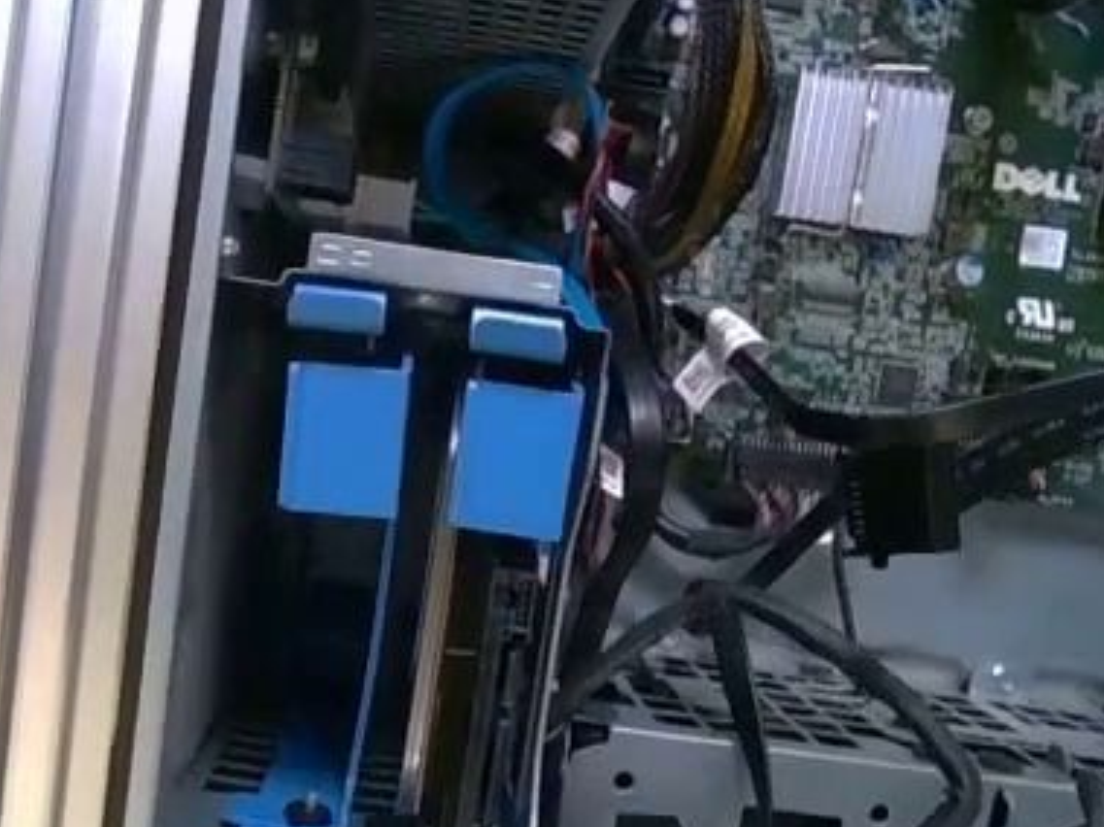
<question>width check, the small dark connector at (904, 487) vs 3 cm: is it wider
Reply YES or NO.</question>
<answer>NO</answer>
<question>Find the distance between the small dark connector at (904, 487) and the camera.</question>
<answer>14.4 cm</answer>
